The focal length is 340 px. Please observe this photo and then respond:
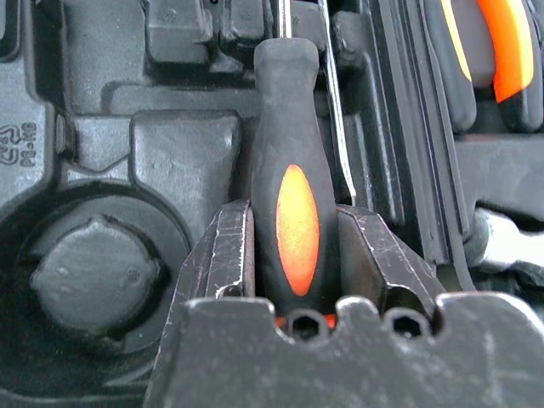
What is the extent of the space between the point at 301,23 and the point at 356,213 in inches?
3.09

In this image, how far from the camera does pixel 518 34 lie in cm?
13.9

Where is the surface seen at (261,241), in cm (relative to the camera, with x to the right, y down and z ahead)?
(-0.1, 0.9, 8.0)

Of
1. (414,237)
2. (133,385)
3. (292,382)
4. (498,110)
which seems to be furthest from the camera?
(498,110)

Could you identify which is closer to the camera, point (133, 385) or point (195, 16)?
point (133, 385)

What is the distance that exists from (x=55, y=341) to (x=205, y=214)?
51mm

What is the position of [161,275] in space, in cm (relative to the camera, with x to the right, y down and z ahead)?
(-3.1, 2.1, 9.7)

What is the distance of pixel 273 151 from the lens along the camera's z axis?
8.5cm

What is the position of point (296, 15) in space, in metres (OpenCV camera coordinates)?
(0.010, -0.067, 0.121)

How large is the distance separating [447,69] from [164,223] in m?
0.117

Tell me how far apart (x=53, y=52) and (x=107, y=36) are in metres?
0.020

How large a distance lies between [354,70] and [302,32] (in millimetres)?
25

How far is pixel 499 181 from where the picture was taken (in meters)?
0.126

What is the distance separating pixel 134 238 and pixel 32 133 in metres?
0.041

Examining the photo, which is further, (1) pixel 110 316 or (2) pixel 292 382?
(1) pixel 110 316

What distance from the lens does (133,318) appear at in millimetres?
92

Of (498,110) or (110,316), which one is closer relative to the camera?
(110,316)

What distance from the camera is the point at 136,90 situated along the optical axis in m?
0.120

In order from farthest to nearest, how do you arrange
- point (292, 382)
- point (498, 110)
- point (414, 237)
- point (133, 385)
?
point (498, 110) > point (414, 237) > point (133, 385) > point (292, 382)

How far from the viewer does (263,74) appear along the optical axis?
92 mm

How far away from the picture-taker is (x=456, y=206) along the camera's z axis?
0.115 m

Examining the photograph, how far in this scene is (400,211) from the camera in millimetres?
115

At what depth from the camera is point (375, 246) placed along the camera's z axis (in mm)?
69
